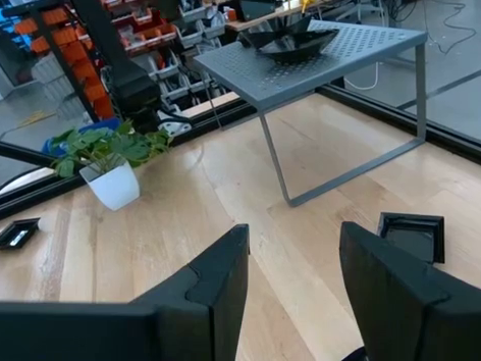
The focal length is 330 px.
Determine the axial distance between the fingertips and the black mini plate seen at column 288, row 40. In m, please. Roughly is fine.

Close to 0.37 metres.

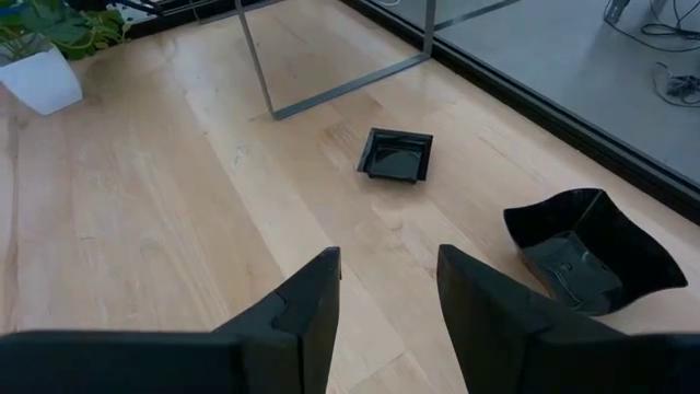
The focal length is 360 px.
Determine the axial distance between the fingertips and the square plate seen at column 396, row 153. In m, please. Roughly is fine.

Close to 0.24 metres.

